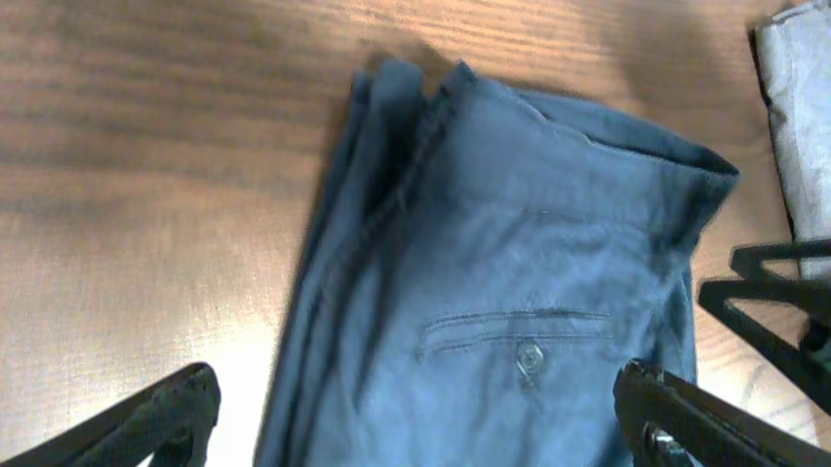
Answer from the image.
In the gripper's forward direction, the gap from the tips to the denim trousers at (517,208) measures 13.3 cm.
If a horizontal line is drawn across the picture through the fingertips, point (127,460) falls below it.
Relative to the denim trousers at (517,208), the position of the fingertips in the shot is lower.
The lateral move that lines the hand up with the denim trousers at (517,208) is 5.2 cm to the right.
